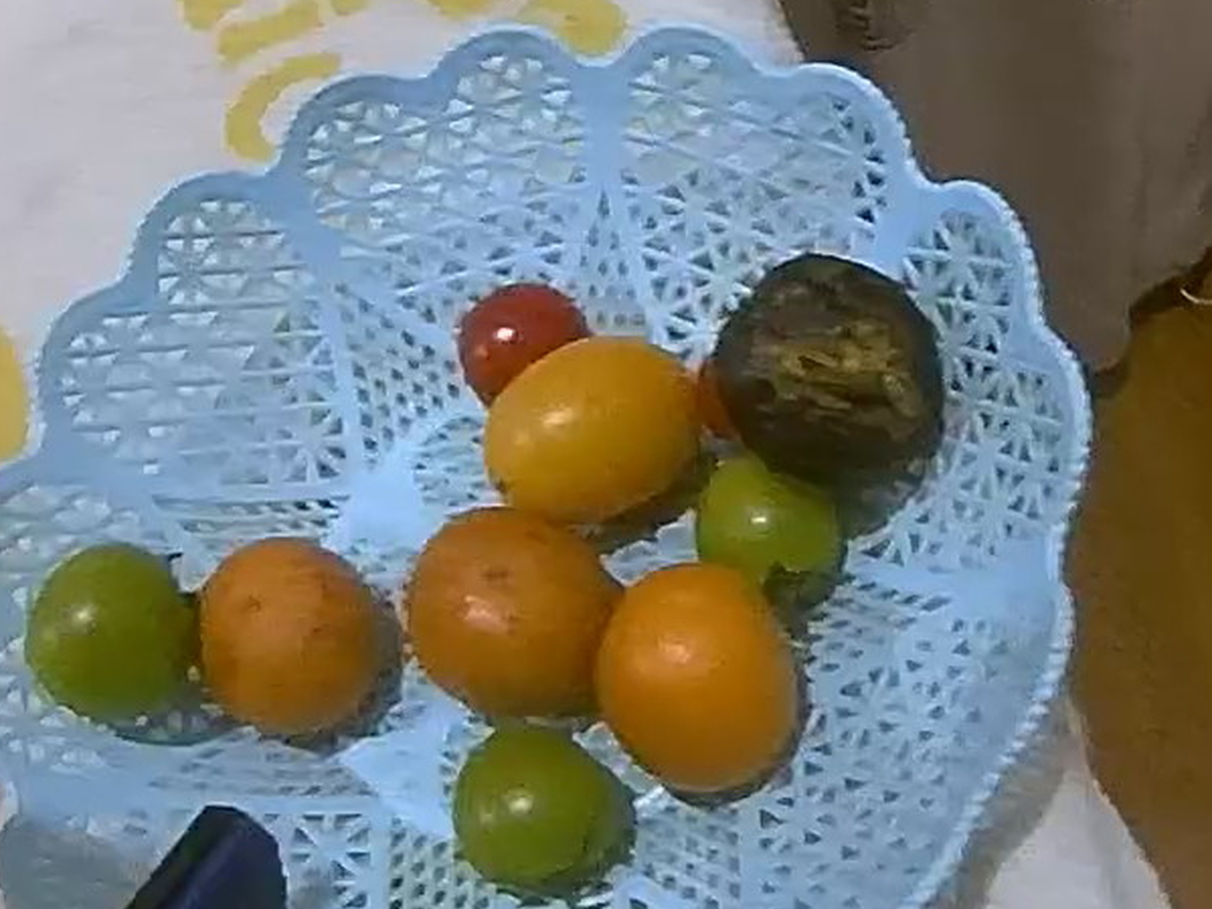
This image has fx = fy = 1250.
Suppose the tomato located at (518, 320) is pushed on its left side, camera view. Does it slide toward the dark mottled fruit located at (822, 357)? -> yes
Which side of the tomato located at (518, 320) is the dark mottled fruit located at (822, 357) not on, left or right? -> left
